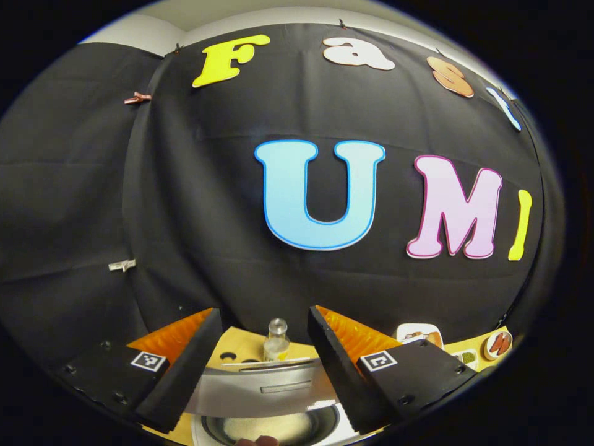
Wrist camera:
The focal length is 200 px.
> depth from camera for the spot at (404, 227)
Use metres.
around 0.458 m
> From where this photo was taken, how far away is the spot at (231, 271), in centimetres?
around 54.4 cm
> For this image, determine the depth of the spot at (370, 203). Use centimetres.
around 46.4 cm
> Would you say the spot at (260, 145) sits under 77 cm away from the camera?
yes
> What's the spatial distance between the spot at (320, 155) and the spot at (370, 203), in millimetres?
around 180 mm
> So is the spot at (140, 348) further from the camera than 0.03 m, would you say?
yes
